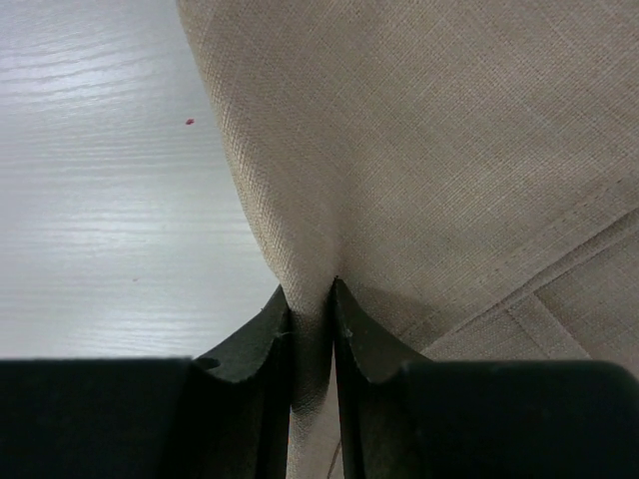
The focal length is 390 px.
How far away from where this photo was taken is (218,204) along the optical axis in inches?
6.23

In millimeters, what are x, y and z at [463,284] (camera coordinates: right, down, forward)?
(45, 14, 120)

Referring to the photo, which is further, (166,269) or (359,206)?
(166,269)

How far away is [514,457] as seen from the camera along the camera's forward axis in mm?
29

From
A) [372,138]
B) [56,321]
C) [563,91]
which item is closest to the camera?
[563,91]

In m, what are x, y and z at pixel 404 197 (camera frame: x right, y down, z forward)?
(0.027, -0.014, 0.123)

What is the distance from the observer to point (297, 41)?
4.59 inches

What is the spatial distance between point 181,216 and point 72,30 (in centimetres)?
8.8

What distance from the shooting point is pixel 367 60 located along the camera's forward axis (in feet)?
0.38

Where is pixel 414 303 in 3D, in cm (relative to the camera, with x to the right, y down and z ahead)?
(3.2, 2.1, 12.8)

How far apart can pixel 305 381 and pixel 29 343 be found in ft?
0.64

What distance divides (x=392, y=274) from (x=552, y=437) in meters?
0.10

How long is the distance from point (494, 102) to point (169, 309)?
0.516ft

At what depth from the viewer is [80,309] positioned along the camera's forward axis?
20.3 cm

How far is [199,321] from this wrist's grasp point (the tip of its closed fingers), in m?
0.06

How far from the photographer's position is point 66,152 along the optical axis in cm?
17.8

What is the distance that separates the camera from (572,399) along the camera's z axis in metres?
0.03

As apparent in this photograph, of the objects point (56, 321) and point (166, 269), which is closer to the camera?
point (166, 269)

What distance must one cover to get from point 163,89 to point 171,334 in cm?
11.0

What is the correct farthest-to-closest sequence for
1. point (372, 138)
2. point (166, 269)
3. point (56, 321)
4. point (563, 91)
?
point (56, 321) > point (166, 269) > point (372, 138) > point (563, 91)

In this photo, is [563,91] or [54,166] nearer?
[563,91]

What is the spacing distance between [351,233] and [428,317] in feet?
0.12

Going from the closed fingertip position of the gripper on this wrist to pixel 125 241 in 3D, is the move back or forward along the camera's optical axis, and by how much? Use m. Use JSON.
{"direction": "forward", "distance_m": 0.031}

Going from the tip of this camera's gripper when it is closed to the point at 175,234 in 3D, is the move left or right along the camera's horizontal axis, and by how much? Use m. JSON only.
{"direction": "left", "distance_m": 0.060}

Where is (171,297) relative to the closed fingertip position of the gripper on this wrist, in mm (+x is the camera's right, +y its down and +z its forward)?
(-66, 6, 31)

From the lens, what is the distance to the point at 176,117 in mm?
154

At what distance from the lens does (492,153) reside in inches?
4.33
